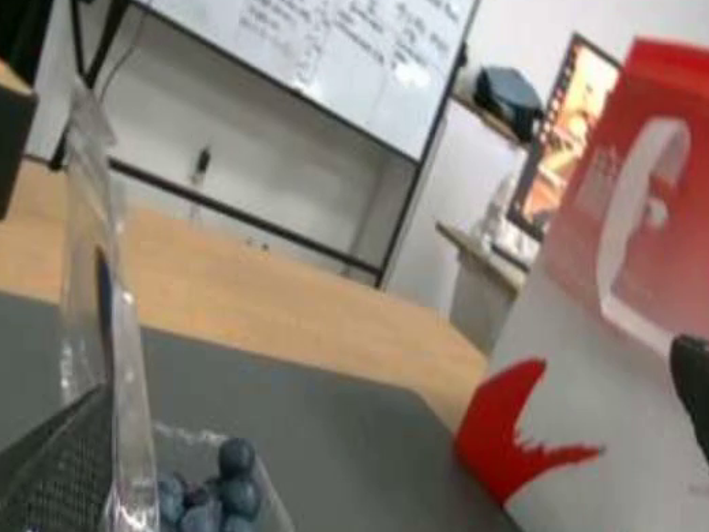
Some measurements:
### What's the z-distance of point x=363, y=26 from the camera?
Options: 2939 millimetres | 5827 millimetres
2939 millimetres

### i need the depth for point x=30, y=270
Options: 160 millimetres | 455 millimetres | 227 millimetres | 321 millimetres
455 millimetres

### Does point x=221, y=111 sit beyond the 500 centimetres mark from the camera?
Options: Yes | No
No

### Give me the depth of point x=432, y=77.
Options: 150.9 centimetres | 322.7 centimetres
322.7 centimetres

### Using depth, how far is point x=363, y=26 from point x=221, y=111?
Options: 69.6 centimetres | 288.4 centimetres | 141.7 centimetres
69.6 centimetres

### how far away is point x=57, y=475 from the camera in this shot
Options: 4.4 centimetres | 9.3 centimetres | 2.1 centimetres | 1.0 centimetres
9.3 centimetres

